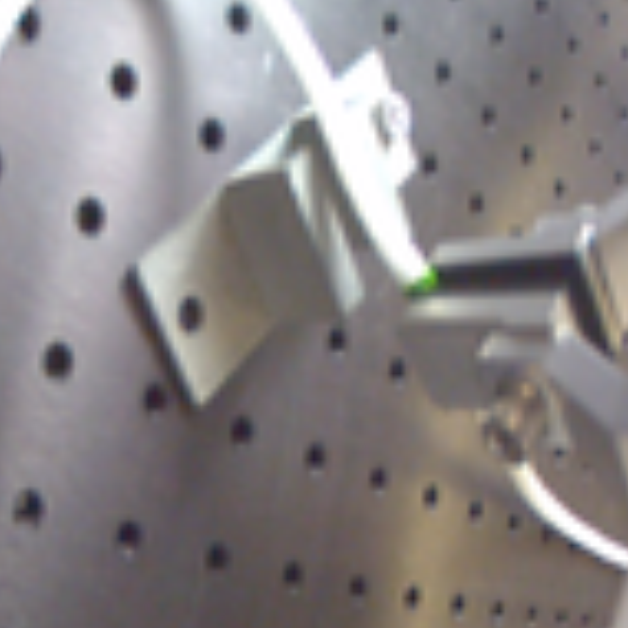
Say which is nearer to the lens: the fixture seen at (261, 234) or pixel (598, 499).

the fixture seen at (261, 234)

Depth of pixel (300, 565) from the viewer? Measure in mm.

186 millimetres

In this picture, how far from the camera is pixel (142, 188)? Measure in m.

0.154 metres

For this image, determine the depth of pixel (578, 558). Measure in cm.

28.2 centimetres

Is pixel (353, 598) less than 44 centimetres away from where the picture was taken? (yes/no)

yes

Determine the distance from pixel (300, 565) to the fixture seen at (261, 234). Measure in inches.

2.8 inches

